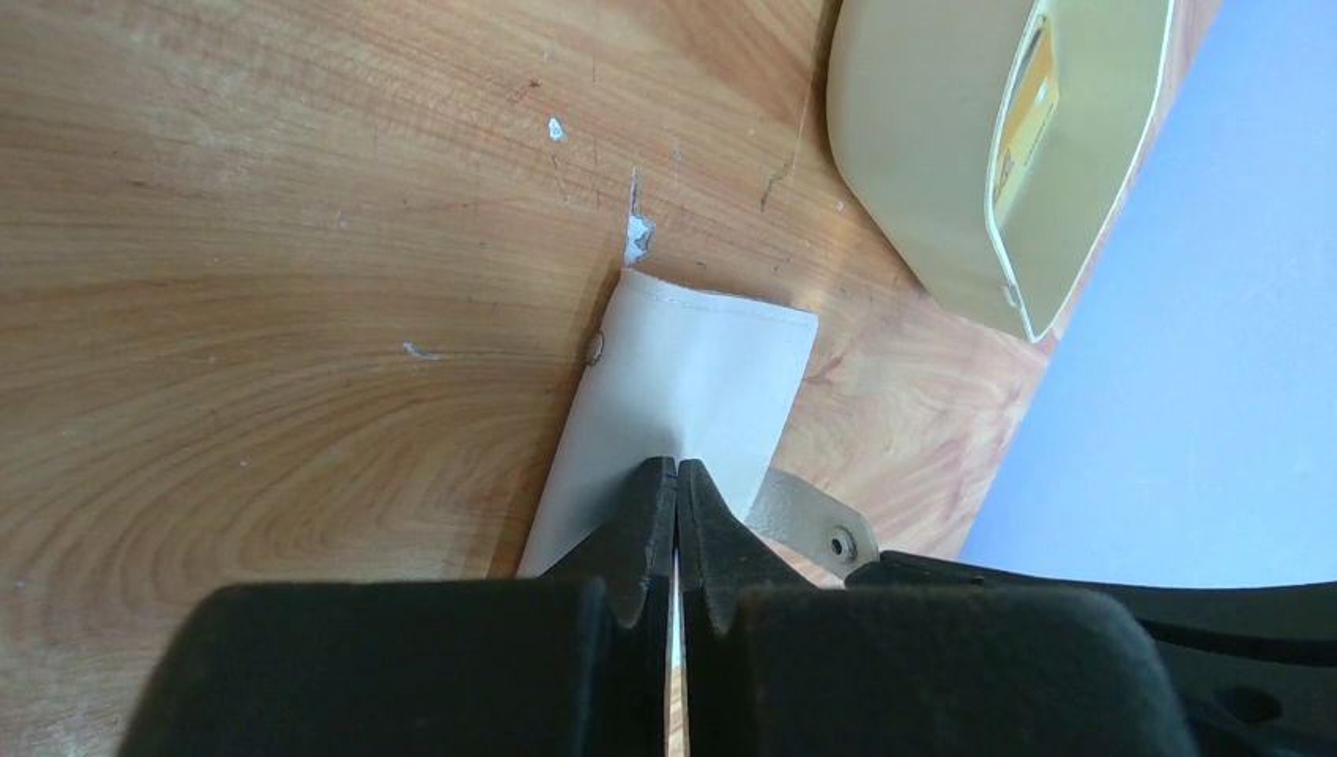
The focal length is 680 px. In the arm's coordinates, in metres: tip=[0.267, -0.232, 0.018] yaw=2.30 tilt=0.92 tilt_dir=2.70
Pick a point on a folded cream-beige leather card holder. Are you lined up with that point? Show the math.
Folded cream-beige leather card holder: at (694, 379)
Spot straight below the gripper: (633, 445)
Offset right in the picture: about 0.008 m
Offset up in the picture: about 0.018 m
Picture right, in the arm's axes = (cos(yaw), sin(yaw)) = (cos(2.30), sin(2.30)) = (-0.666, 0.746)
Picture up, in the arm's axes = (-sin(yaw), cos(yaw)) = (-0.746, -0.666)
Move = offset right * picture right + offset up * picture up = 0.008 * (-0.666, 0.746) + 0.018 * (-0.746, -0.666) = (-0.019, -0.006) m
New position = tip + move = (0.267, -0.232) + (-0.019, -0.006) = (0.248, -0.238) m
Length of the move = sqrt((-0.019)^2 + (-0.006)^2) = 0.01992 m
Lined up (within 0.02 m)? 0.01992 < 0.02, so yes
